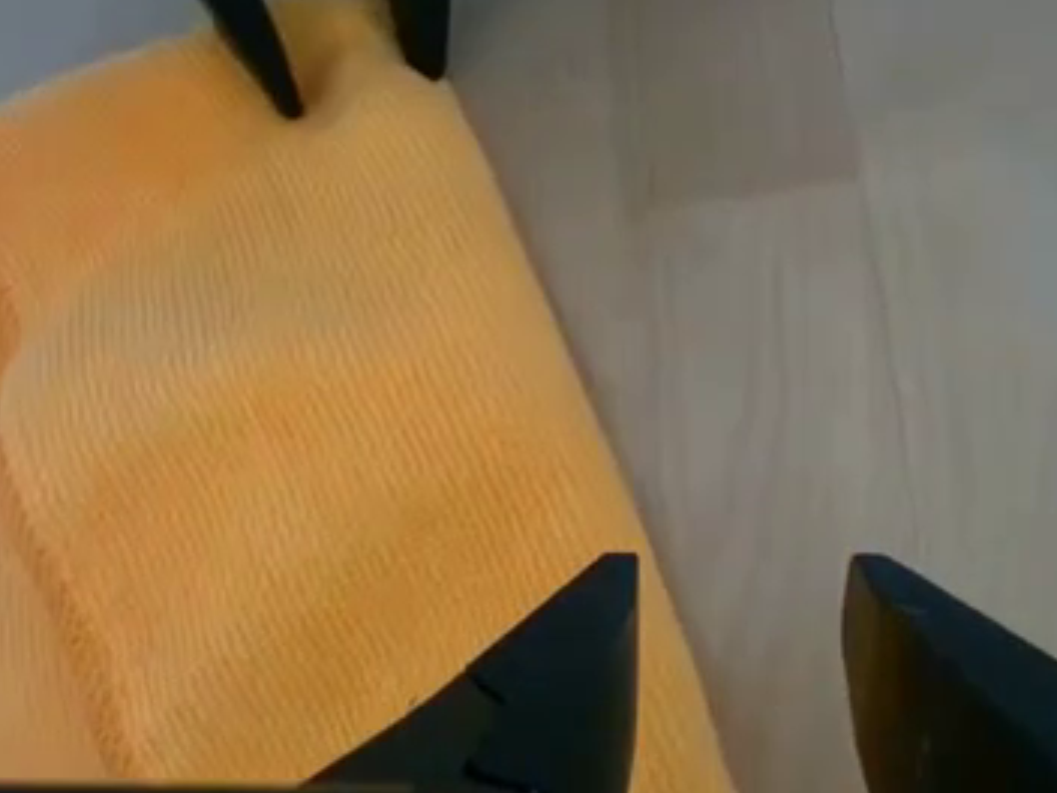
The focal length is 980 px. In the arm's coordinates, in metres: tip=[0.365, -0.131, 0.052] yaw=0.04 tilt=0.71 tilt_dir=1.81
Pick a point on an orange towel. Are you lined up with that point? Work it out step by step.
Orange towel: at (154, 470)
Going straight down, the gripper lands at: (774, 667)
Error right in the picture: about -0.115 m
Error up in the picture: about 0.038 m
Picture right, in the arm's axes = (cos(yaw), sin(yaw)) = (cos(0.04), sin(0.04)) = (0.999, 0.040)
Picture up, in the arm's axes = (-sin(yaw), cos(yaw)) = (-0.040, 0.999)
Move = error right * picture right + error up * picture up = -0.115 * (0.999, 0.040) + 0.038 * (-0.040, 0.999) = (-0.116, 0.033) m
Goal = tip + move = (0.365, -0.131) + (-0.116, 0.033) = (0.249, -0.098) m
Distance to move = sqrt((-0.116)^2 + 0.033^2) = 0.121 m
Lined up (within 0.02 m)? 0.121 >= 0.02, so no
